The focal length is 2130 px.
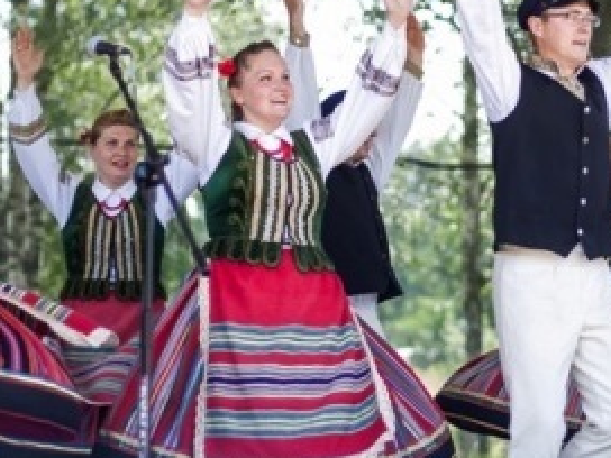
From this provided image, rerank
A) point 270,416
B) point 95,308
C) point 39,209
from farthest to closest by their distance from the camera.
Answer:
point 39,209 > point 95,308 > point 270,416

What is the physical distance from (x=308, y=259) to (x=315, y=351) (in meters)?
0.24

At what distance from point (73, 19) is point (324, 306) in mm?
3492

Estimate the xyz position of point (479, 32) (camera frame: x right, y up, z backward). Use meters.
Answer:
(0.41, 0.46, -4.97)

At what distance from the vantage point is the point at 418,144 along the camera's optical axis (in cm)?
844

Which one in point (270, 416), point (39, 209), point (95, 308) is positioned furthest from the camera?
point (39, 209)

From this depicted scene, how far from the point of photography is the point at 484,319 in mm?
8955

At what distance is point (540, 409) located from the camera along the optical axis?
16.6 ft

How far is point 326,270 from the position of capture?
512 cm

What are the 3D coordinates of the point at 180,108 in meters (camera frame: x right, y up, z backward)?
(-0.29, 0.28, -4.98)

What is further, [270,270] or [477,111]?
[477,111]

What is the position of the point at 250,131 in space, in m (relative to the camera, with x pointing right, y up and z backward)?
(-0.13, 0.23, -5.13)

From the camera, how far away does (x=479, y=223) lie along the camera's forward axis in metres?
8.63

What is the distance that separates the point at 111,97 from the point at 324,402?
350 centimetres

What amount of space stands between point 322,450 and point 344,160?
47.5 inches

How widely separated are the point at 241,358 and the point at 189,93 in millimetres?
622

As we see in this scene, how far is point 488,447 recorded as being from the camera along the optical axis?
28.4ft

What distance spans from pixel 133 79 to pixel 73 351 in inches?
115

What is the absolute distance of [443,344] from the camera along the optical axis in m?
8.92

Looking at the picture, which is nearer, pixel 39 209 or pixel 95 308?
pixel 95 308

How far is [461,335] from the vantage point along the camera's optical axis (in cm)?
894

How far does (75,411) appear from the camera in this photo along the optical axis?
4.83 meters
